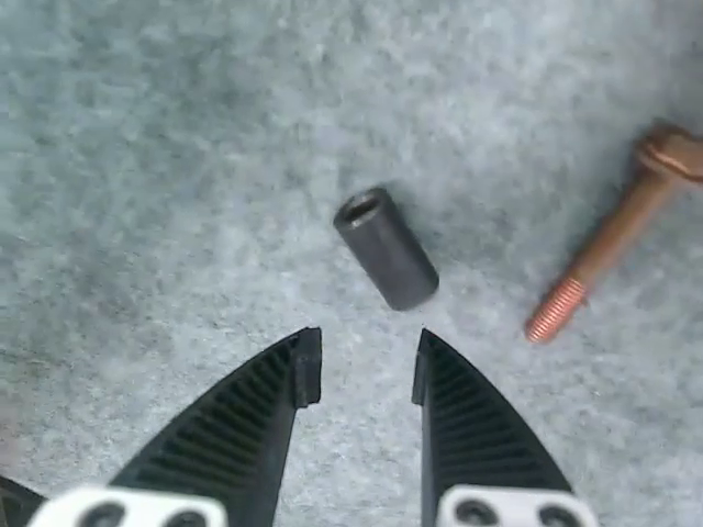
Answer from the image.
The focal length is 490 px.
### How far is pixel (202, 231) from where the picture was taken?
154 mm

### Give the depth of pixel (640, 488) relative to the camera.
214 mm

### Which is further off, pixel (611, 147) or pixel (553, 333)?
pixel (553, 333)

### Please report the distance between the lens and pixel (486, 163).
140 mm

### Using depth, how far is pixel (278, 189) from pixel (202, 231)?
29 mm

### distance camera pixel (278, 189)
146 mm

